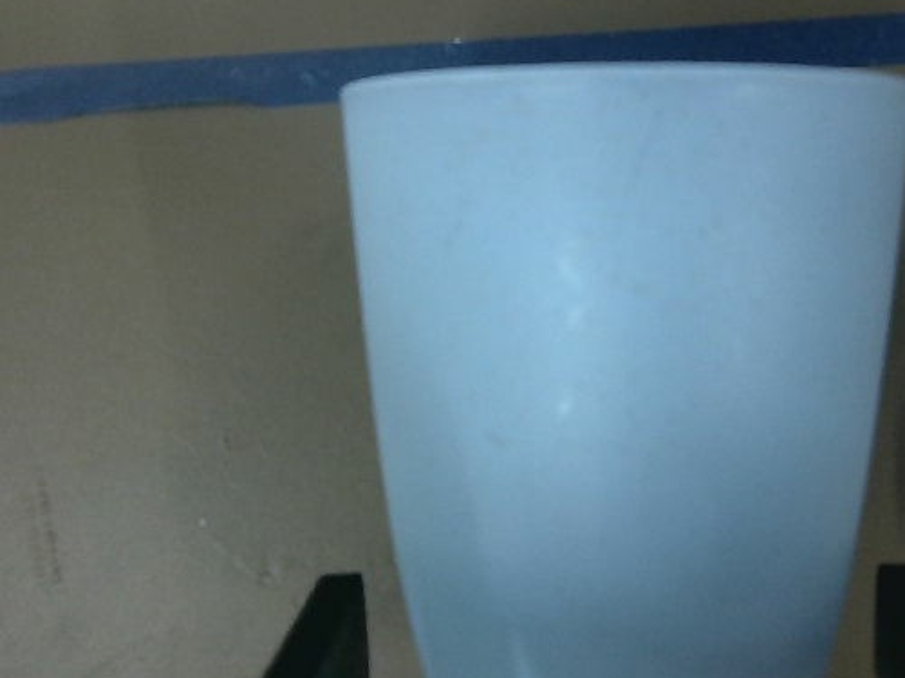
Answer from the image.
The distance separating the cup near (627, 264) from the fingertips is 8.9 cm.
